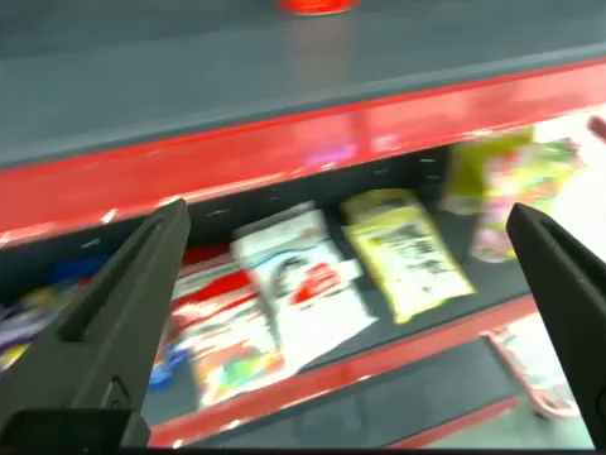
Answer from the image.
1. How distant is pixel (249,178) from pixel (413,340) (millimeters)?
445
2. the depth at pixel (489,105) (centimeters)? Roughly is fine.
30
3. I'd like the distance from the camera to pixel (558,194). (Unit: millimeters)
631
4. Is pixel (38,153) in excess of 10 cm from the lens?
yes
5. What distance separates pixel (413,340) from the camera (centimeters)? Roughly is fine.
61
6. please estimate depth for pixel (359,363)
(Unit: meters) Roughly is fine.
0.60
